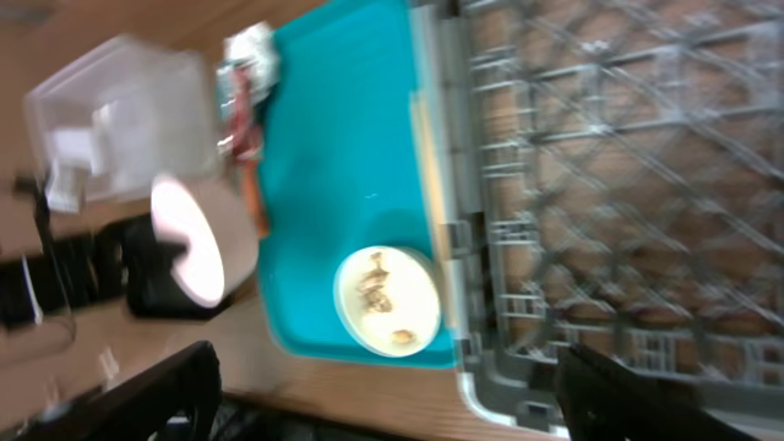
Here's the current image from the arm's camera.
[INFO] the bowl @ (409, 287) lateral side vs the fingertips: Right
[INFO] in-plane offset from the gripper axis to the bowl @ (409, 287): Right by 21 mm, then down by 179 mm
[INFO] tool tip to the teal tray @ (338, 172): 398 mm
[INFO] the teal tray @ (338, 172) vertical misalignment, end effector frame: Down by 76 mm
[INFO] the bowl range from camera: 438 mm
